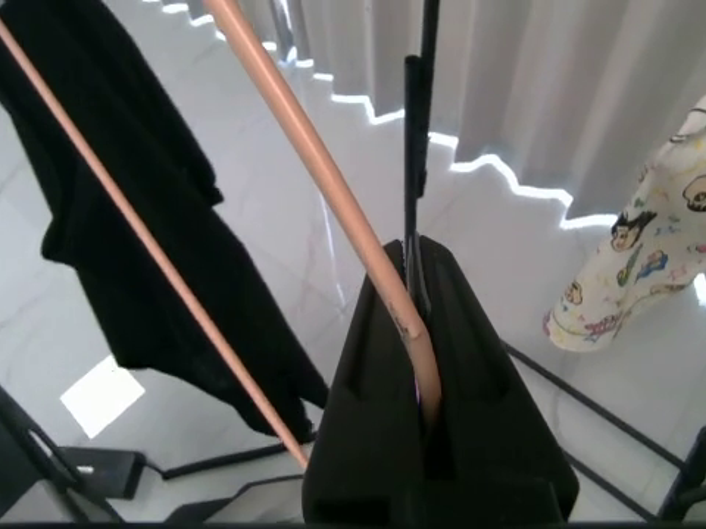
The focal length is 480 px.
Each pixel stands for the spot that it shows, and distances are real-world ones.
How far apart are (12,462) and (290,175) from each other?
123.9 centimetres

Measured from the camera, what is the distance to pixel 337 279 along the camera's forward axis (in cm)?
132.6

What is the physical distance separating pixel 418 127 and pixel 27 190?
4.699 feet

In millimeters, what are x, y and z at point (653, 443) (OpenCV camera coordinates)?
(667, 397, 1020)

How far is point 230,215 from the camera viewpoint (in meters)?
1.489

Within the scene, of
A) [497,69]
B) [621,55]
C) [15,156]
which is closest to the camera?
[621,55]

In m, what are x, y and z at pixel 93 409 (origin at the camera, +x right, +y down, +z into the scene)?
(-0.632, 0.353, 1.163)

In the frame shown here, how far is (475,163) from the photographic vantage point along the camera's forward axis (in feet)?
5.003

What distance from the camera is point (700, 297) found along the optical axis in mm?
1192

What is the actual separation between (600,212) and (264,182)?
1.032 metres

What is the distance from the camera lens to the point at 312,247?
1394 mm

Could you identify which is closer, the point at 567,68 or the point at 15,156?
the point at 567,68

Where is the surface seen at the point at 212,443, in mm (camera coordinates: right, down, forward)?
(-322, 410, 1095)

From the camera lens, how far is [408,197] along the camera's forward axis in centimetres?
87.8

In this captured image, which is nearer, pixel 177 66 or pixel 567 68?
pixel 567 68

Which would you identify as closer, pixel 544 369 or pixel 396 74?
pixel 544 369

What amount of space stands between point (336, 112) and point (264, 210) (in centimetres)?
49.8

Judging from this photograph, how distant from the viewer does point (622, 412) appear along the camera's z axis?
1.068 metres

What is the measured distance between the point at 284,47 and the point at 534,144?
1.075 metres

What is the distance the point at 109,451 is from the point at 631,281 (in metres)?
1.100

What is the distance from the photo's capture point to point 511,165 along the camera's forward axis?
148.3cm

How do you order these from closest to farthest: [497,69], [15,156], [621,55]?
[621,55] → [497,69] → [15,156]

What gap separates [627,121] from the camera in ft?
3.676
